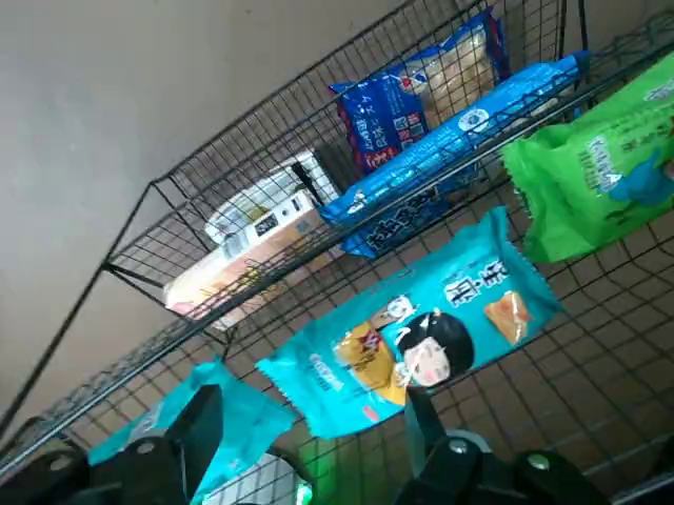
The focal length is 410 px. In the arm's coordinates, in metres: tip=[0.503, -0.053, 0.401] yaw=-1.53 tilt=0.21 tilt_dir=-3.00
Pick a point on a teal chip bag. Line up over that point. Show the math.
Teal chip bag: pixel (467, 304)
Where the gripper would land: (317, 377)
Error right in the image ~ 0.059 m
Error up in the image ~ 0.033 m
Image right, in the arm's axes = (cos(yaw), sin(yaw)) = (cos(-1.53), sin(-1.53)) = (0.041, -0.999)
Image up, in the arm's axes = (-sin(yaw), cos(yaw)) = (0.999, 0.041)
Move = error right * image right + error up * image up = 0.059 * (0.041, -0.999) + 0.033 * (0.999, 0.041) = (0.035, -0.058) m
New position = tip + move = (0.503, -0.053) + (0.035, -0.058) = (0.538, -0.111) m
Length of the move = sqrt(0.035**2 + (-0.058)**2) = 0.068 m
Already lined up (within 0.02 m)? 0.068 >= 0.02, so no
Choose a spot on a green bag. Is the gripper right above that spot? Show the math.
Green bag: pixel (593, 178)
Where the gripper would land: (317, 377)
Error right in the image ~ 0.095 m
Error up in the image ~ 0.082 m
Image right, in the arm's axes = (cos(yaw), sin(yaw)) = (cos(-1.53), sin(-1.53)) = (0.041, -0.999)
Image up, in the arm's axes = (-sin(yaw), cos(yaw)) = (0.999, 0.041)
Move = error right * image right + error up * image up = 0.095 * (0.041, -0.999) + 0.082 * (0.999, 0.041) = (0.086, -0.092) m
New position = tip + move = (0.503, -0.053) + (0.086, -0.092) = (0.589, -0.145) m
Length of the move = sqrt(0.086**2 + (-0.092)**2) = 0.126 m
Lined up (within 0.02 m)? 0.126 >= 0.02, so no
